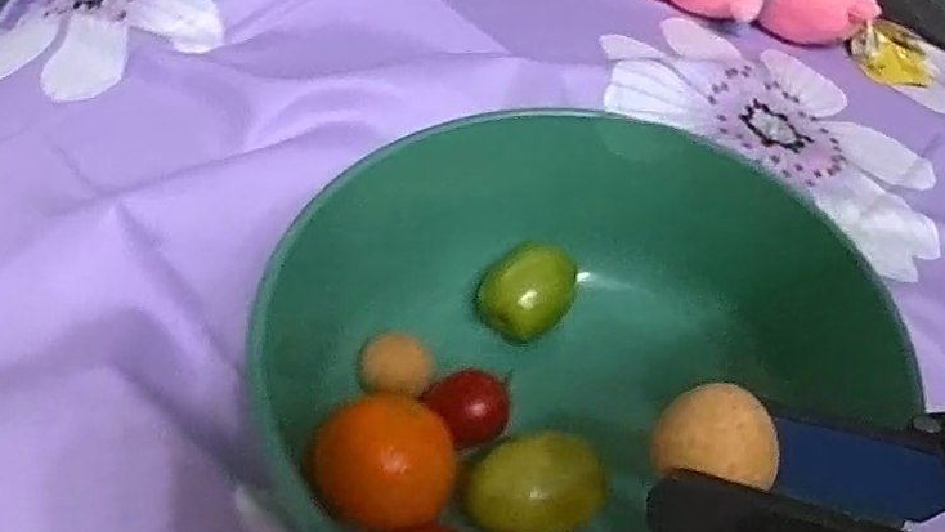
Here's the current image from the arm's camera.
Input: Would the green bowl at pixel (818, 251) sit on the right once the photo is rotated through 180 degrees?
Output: no
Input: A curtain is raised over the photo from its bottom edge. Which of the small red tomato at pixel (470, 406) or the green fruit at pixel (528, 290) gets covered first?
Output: the small red tomato
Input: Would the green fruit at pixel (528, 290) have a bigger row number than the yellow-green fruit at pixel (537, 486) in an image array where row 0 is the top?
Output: no
